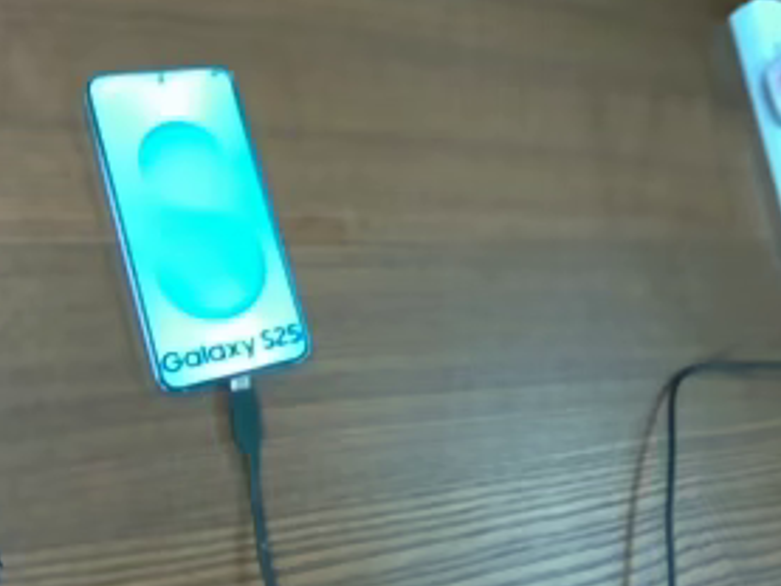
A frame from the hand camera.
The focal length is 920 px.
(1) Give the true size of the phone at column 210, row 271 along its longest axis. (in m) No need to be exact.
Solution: Around 0.14 m.
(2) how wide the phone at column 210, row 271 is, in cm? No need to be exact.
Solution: Around 7 cm.
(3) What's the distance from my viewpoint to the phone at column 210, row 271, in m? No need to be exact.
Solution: Around 0.40 m.
